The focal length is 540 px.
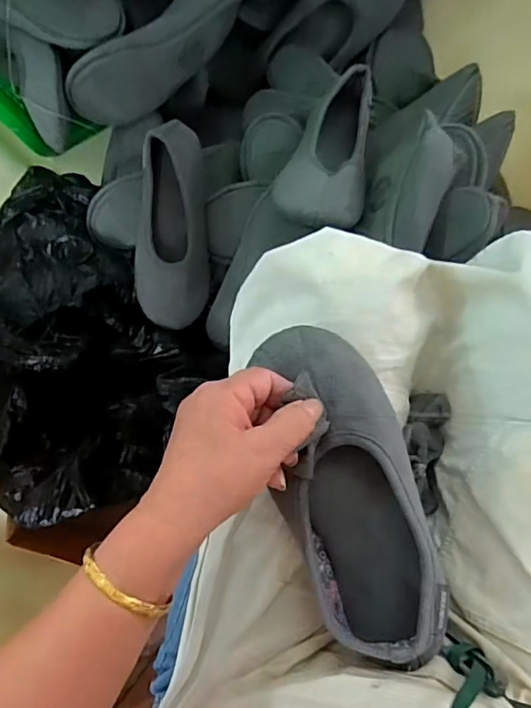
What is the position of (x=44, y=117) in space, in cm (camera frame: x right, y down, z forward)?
(-27.7, -28.8, 71.2)

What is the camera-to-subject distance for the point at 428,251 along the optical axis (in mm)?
597

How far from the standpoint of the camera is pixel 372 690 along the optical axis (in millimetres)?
294

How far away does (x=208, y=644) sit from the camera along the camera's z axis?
0.380 m

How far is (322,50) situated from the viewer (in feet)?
2.616

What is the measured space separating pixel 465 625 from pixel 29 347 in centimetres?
55.6

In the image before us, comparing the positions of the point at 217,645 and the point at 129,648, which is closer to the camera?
the point at 129,648

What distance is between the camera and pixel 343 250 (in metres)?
0.416

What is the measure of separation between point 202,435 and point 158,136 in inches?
18.82

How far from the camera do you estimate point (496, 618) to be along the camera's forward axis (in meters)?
0.369

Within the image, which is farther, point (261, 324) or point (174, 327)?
point (174, 327)

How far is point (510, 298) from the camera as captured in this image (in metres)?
0.401

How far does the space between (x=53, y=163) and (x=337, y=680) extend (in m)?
0.937

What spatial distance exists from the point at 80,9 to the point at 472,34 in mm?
585

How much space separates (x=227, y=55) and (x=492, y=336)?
65.8 cm

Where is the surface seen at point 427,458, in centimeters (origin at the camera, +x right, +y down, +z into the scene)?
(12.7, 8.4, 42.4)

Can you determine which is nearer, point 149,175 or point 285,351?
point 285,351

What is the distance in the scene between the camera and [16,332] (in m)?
0.674

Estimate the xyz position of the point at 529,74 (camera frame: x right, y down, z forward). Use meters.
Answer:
(0.407, -0.423, 0.926)

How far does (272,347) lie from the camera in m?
0.366

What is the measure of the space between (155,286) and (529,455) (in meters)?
0.495

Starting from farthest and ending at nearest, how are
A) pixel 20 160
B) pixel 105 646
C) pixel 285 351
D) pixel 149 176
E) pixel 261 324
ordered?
1. pixel 20 160
2. pixel 149 176
3. pixel 261 324
4. pixel 285 351
5. pixel 105 646

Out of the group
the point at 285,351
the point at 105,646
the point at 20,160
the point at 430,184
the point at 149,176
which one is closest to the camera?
the point at 105,646
